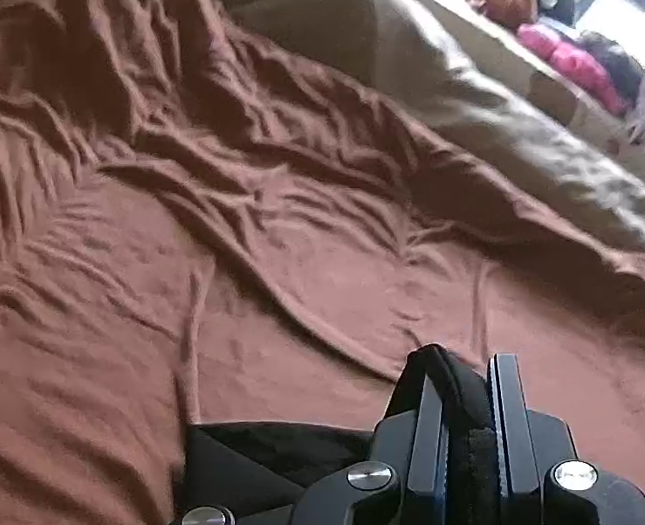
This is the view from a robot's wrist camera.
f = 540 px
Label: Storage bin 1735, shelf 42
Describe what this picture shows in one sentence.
A dark gripper holds a piece of black material over a wrinkled reddish-brown sheet, with pale fabric and some pink and dark items in the upper right.
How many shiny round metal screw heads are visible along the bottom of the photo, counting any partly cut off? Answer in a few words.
Three screw heads
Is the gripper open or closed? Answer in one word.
Closed
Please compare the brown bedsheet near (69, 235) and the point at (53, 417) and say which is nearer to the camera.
The point at (53, 417)
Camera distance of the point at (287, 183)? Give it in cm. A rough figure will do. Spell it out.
Seventy-one centimetres
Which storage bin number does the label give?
The label gives storage bin 1735.
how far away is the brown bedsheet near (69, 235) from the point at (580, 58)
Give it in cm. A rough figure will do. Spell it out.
One hundred seventy centimetres
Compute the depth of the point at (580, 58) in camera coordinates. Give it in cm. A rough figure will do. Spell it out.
One hundred fifty-seven centimetres
